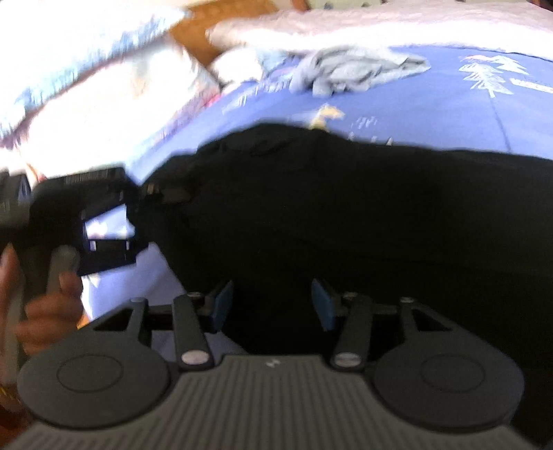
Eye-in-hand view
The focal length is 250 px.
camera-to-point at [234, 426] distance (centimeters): 4
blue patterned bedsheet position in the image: [449, 104]
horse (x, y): Not in frame.
